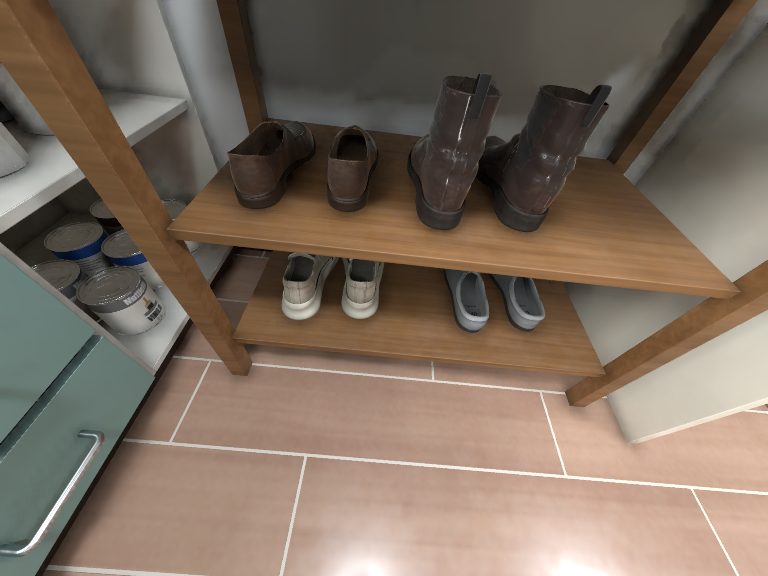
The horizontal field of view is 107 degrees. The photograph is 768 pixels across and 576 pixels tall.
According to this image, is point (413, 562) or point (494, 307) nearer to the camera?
point (413, 562)

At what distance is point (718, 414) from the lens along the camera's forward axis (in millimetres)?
543

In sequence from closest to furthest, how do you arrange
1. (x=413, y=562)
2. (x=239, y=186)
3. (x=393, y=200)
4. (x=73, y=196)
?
(x=239, y=186) → (x=393, y=200) → (x=413, y=562) → (x=73, y=196)

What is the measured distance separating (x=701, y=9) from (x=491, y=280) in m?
0.642

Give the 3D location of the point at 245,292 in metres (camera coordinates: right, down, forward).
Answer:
(-0.445, 0.014, 0.911)

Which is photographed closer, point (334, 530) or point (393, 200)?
point (393, 200)

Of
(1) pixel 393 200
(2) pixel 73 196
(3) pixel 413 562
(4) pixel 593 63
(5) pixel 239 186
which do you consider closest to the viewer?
(5) pixel 239 186

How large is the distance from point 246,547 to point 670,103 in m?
1.229

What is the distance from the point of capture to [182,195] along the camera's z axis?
34.02 inches

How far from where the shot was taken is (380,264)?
0.769m

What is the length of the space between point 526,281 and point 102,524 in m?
1.066

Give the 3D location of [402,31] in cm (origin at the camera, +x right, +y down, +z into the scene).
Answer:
(3.8, -52.0, 57.6)

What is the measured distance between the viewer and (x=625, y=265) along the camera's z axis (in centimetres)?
44.7

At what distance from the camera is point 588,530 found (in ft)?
1.951

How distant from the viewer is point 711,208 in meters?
0.588

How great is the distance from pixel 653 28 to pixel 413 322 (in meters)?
0.758

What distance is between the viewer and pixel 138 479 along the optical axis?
580mm

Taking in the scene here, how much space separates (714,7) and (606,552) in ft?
3.454

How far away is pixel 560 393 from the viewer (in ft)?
2.586

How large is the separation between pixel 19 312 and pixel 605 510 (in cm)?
108.7

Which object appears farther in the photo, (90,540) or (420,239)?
(90,540)

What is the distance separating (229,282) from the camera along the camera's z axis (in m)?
0.931

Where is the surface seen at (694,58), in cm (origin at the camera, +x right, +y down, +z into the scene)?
(59.3, -43.9, 54.2)
